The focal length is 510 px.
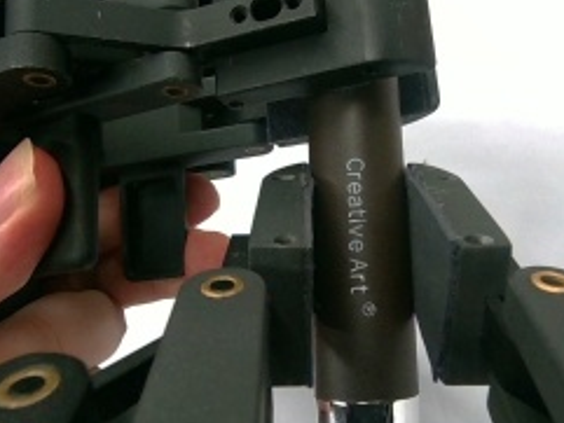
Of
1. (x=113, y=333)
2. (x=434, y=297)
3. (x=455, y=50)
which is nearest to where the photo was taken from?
(x=434, y=297)

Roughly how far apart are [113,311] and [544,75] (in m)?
0.206

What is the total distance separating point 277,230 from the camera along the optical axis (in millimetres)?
80

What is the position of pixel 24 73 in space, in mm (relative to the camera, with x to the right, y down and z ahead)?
(-43, -23, 88)

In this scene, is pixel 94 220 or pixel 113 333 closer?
pixel 94 220

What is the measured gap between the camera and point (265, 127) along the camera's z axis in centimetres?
13.9

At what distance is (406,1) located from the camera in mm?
80

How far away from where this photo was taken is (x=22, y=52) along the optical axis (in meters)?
0.086

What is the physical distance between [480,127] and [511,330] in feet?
0.596

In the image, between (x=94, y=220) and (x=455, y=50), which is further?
(x=455, y=50)

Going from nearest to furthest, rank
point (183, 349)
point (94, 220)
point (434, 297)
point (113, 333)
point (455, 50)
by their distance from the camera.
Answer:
1. point (183, 349)
2. point (434, 297)
3. point (94, 220)
4. point (113, 333)
5. point (455, 50)

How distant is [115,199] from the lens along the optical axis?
0.151 metres

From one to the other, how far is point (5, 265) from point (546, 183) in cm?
17.9

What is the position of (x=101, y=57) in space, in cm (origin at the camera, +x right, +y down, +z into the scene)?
(-3.2, -2.8, 9.4)

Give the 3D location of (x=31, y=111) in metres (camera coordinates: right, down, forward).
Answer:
(-0.048, -0.019, 0.102)

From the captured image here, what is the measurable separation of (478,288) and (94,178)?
3.24 inches

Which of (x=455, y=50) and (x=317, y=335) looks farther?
(x=455, y=50)

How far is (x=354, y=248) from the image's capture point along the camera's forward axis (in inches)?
3.61

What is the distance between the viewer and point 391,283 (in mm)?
89

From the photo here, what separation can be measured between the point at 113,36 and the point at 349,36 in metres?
0.041

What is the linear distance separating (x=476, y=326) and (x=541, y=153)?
0.149 m

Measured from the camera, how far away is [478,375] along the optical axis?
0.262 feet

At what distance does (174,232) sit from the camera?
0.148m
